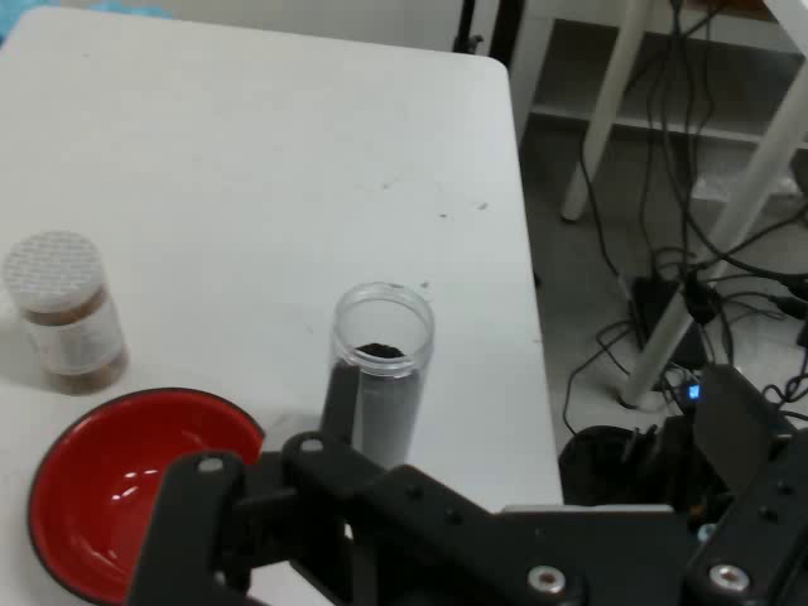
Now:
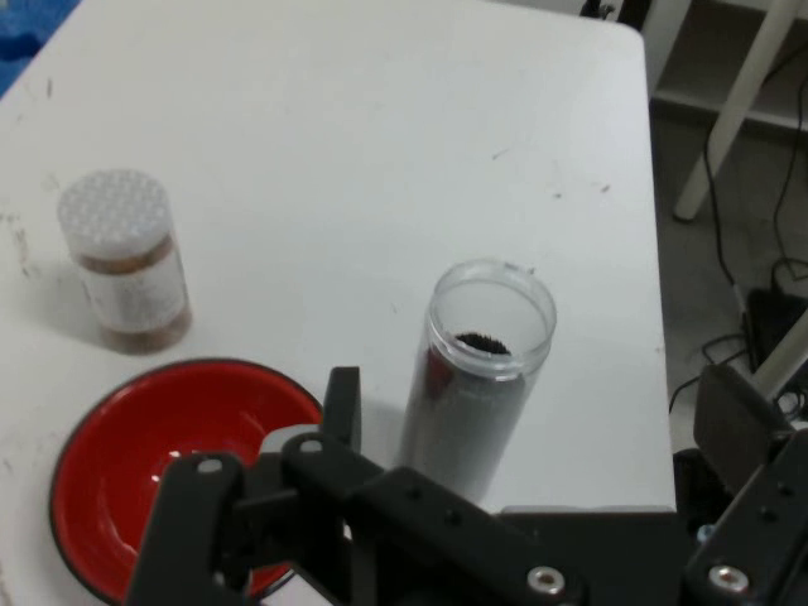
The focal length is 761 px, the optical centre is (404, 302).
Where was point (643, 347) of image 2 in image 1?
[522, 339]
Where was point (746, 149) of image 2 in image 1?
[619, 151]
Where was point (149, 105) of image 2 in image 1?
[66, 167]
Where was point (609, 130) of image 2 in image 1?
[482, 155]
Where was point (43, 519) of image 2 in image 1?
[18, 544]
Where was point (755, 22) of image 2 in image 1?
[611, 39]
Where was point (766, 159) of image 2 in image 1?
[638, 159]
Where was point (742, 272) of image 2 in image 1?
[625, 263]
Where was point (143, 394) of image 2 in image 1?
[96, 426]
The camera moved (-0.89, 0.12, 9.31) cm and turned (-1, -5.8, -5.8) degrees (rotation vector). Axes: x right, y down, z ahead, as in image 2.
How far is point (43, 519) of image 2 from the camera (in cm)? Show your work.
In image 1: (18, 544)
Lens distortion: small
Corrected for the turn = (18, 544) rotated by (1, 5.8, 5.8) degrees = (92, 485)
Shift in x = 92 - 43 = 49 px
Pixels from centre = 92 - 404 = -312 px
Depth = (focal length * move right - pixels from centre * move ahead) / shift = (761 * (-0.89) - (-312) * 9.31) / 49 = (-677.29 - (-2904.72)) / 49 = 2227.43 / 49 = 45.5 cm
